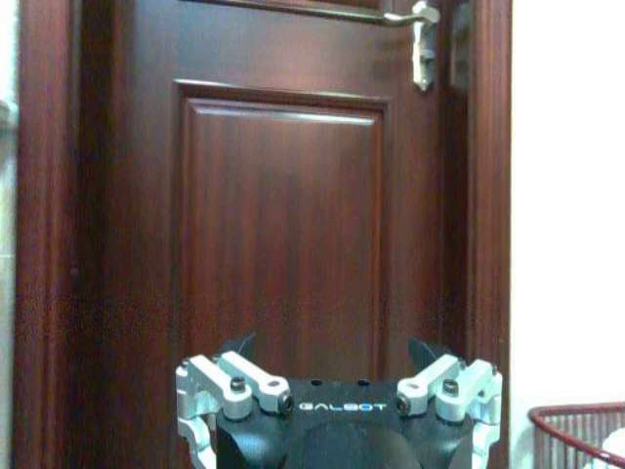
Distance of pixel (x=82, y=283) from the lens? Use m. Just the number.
0.528
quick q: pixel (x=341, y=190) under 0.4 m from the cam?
no
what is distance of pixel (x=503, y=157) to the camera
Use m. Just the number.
0.584
